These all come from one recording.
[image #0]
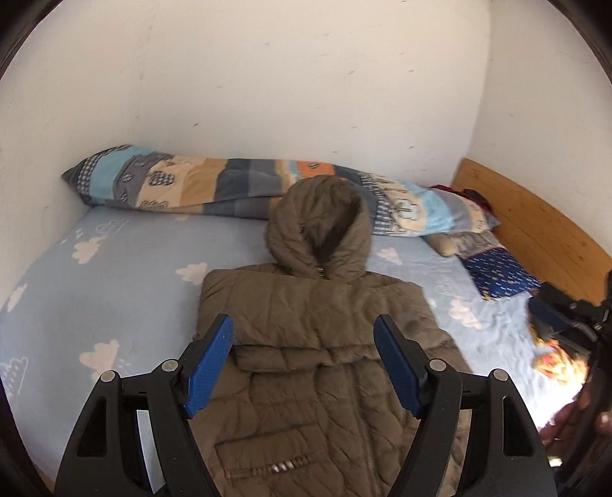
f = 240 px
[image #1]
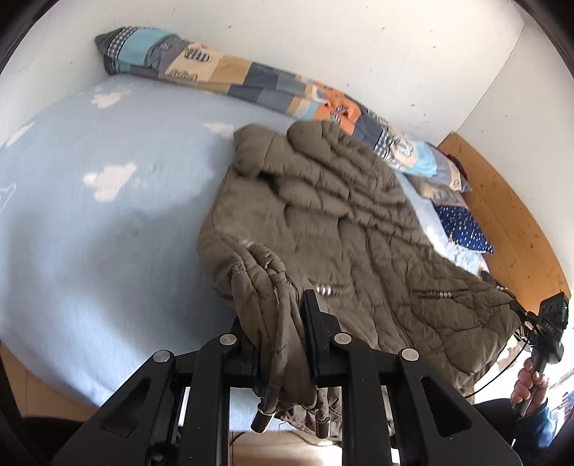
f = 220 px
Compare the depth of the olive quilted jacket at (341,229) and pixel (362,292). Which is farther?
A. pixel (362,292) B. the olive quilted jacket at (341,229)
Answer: B. the olive quilted jacket at (341,229)
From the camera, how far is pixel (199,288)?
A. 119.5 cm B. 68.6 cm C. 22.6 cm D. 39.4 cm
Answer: C. 22.6 cm
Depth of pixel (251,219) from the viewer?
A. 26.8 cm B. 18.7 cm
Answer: A. 26.8 cm
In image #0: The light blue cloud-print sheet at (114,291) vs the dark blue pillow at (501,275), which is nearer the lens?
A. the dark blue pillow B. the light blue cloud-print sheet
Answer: B. the light blue cloud-print sheet
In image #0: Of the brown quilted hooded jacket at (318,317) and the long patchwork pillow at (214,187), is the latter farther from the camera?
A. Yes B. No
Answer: A. Yes
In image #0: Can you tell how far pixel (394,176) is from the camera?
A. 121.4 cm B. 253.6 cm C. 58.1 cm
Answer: A. 121.4 cm
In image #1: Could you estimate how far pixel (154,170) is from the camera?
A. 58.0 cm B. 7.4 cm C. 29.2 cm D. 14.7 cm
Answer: C. 29.2 cm
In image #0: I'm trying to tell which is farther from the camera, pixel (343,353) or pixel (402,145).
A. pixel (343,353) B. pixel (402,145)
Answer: B. pixel (402,145)
